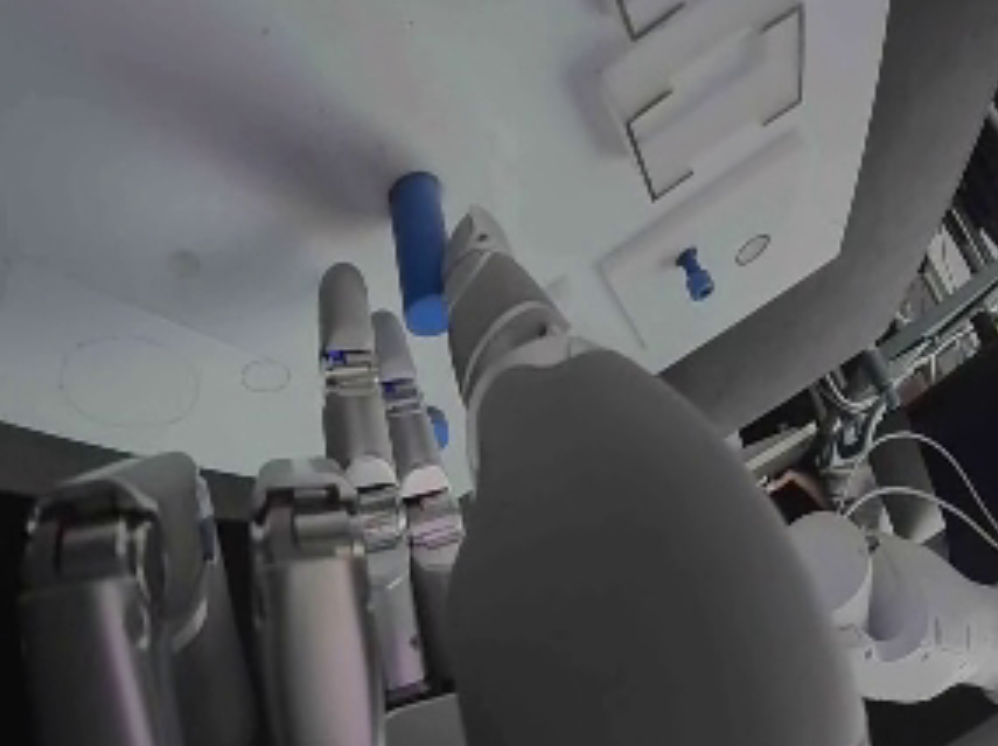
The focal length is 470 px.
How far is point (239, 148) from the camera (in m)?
0.11
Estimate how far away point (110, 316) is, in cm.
13.4
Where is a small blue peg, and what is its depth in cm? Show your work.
Position in the image: (418, 239)
Edge pixels: (411, 173), (433, 332)
Apparent size = √((433 - 411)² + (332 - 173)²) = 161 px
Real size ≈ 4.4 cm
Depth = focal length · real size / apparent size = 470 · 4.4 / 161 = 12.8 cm
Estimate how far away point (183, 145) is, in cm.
10.3
